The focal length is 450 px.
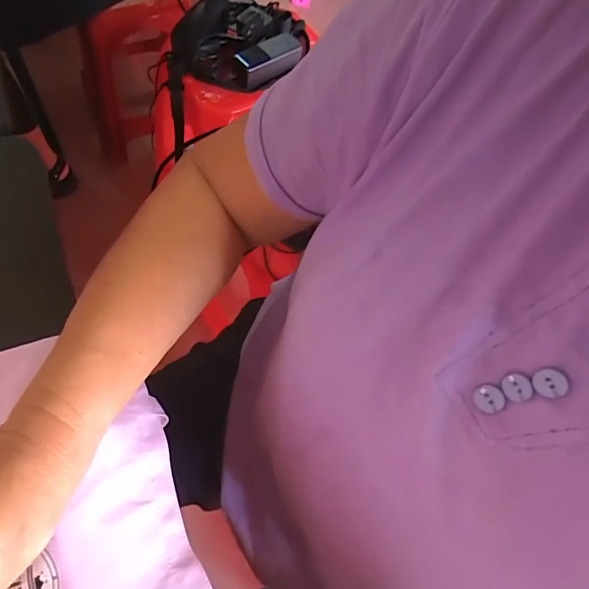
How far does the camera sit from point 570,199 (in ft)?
0.632

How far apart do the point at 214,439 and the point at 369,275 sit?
293 millimetres

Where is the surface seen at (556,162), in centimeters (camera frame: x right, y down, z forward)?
(10.1, -5.2, 19.3)

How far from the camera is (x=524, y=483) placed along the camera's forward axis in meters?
0.207

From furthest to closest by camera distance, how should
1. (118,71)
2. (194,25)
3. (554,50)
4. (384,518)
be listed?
(118,71) > (194,25) > (384,518) > (554,50)

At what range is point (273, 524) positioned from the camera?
1.357 feet

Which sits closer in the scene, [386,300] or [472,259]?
[472,259]

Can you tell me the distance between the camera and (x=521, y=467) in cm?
20.8

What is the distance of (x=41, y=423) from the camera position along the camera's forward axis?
203mm

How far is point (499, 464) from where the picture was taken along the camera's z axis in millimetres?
212

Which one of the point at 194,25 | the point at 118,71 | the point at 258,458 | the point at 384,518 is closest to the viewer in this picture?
the point at 384,518

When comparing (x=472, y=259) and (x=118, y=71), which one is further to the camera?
(x=118, y=71)

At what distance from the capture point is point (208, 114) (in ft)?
2.612

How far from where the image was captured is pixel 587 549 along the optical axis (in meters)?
0.191

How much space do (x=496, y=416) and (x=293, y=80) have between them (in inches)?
8.38

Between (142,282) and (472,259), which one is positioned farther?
(142,282)

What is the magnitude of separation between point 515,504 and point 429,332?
79 mm

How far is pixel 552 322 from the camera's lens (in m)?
0.205

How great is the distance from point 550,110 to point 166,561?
0.289m

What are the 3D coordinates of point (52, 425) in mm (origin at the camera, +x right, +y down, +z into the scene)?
(-117, 63, 205)

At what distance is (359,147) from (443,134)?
0.049 metres

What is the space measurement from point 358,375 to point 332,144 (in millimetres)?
130

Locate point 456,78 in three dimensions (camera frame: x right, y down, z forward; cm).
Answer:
(6.9, -9.5, 20.8)
